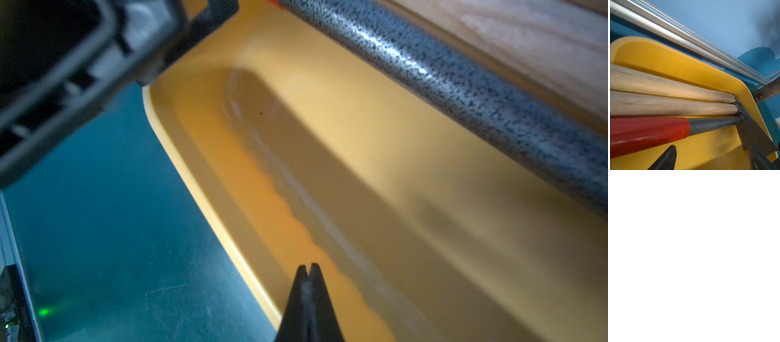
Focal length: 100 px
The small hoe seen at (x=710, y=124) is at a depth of 15.1cm.
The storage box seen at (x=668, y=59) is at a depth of 17.8cm.
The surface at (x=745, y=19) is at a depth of 25.4cm.
